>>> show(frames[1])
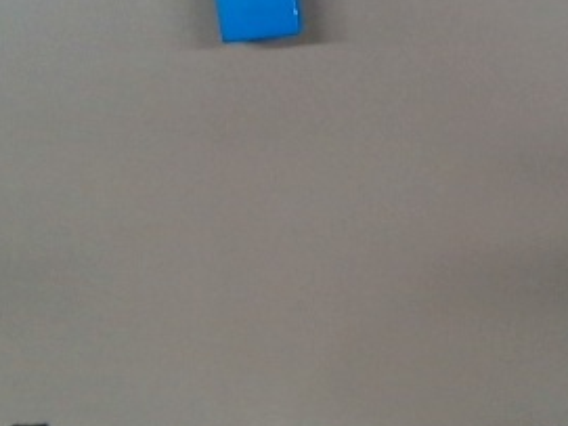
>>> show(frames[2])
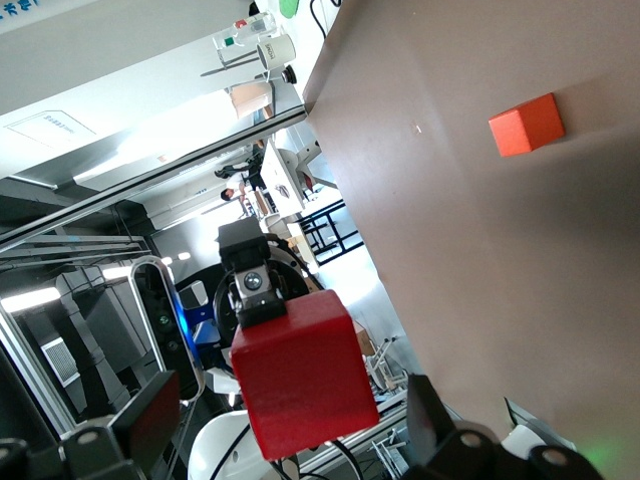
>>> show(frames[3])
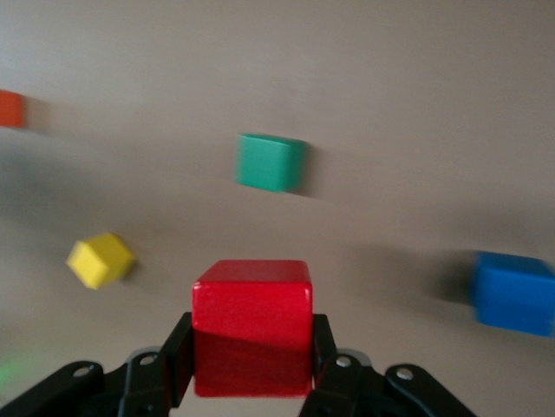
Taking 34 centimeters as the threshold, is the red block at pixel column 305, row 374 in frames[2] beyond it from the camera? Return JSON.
{"value": false}
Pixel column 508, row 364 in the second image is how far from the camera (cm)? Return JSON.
{"value_cm": 77.4}
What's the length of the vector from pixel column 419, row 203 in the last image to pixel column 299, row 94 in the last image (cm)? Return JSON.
{"value_cm": 16.1}
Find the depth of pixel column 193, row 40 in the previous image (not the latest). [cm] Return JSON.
{"value_cm": 238.7}
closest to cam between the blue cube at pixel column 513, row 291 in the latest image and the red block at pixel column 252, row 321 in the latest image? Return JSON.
{"value": "red block"}
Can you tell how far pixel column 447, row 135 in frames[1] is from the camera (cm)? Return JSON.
{"value_cm": 56.5}
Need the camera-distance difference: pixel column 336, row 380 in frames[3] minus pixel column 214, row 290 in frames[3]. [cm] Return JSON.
{"value_cm": -3.1}
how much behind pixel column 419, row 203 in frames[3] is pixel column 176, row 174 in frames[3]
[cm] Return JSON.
{"value_cm": 10.0}
